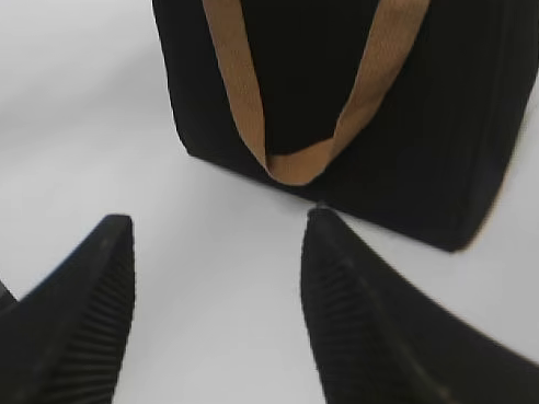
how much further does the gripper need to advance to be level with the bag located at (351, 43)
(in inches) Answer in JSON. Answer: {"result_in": 8}
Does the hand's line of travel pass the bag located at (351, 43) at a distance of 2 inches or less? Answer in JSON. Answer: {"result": false}
